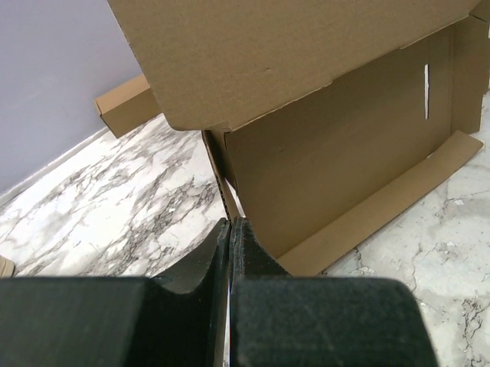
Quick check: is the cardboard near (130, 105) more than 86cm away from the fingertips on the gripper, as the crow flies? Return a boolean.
false
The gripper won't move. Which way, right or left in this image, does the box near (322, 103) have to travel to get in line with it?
left
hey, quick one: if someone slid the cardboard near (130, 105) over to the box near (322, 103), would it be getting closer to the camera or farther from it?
closer
